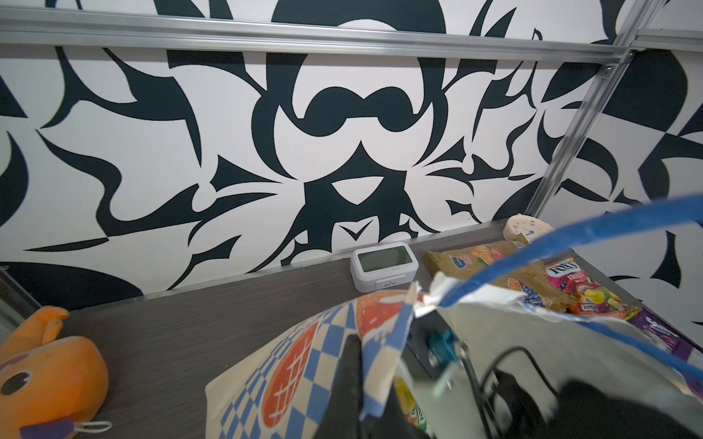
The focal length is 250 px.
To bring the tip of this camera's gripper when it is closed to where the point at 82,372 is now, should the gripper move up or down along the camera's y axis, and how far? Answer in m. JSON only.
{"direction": "down", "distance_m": 0.133}

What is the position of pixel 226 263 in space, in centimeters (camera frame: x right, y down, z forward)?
(-28.3, 10.4, 52.6)

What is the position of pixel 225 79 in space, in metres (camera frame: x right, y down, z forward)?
(-0.194, -0.181, 0.360)

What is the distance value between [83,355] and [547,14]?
90.8 centimetres

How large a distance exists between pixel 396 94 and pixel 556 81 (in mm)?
431

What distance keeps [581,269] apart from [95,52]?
959mm

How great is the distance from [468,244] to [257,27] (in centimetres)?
64.1

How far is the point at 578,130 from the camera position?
0.684 meters

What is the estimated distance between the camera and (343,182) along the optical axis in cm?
52.7

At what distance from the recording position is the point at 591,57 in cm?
54.7

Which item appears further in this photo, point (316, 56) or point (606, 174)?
point (606, 174)

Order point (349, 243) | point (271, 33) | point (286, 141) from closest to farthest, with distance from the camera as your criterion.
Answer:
point (271, 33)
point (286, 141)
point (349, 243)

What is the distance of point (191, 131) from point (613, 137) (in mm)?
956

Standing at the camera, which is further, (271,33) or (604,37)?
(604,37)

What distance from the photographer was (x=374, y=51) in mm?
387

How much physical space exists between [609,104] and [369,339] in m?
0.899

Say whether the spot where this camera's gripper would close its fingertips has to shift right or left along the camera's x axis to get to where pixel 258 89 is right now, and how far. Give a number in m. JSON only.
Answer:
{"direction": "left", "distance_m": 0.155}

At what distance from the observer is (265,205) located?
491 mm

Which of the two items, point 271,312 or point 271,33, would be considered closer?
point 271,33

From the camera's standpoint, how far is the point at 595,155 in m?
0.675

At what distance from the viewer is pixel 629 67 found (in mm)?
588

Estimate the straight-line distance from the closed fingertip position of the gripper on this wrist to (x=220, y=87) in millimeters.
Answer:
403

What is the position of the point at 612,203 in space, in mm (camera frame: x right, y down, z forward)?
(677, -20, 651)

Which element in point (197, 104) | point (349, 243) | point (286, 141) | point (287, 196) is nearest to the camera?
point (197, 104)

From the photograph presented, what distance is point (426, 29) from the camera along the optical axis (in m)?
0.415

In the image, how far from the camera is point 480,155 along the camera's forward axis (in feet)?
2.076

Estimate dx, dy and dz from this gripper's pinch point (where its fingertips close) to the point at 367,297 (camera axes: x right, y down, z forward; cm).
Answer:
(0.4, -1.5, 1.2)
